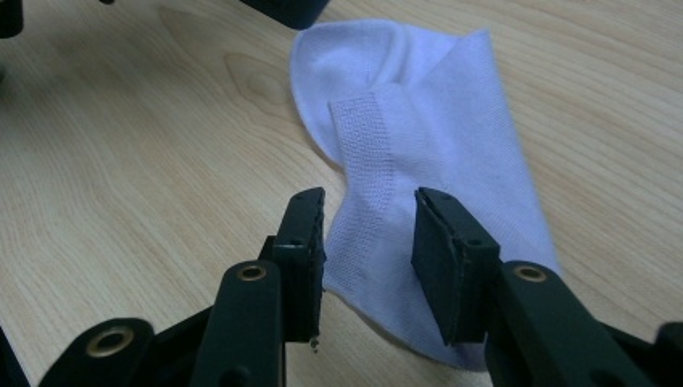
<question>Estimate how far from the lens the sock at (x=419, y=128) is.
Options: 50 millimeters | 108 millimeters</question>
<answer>108 millimeters</answer>
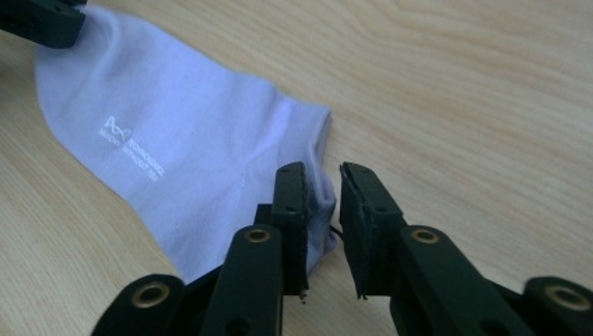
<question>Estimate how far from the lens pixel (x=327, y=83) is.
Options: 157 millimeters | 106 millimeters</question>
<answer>157 millimeters</answer>
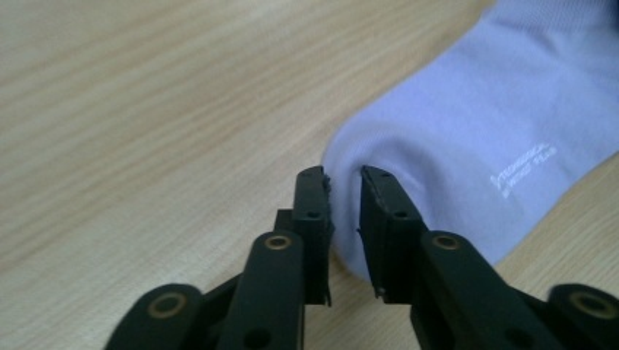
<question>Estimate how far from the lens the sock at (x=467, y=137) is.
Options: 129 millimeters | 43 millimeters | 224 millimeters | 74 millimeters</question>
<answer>129 millimeters</answer>
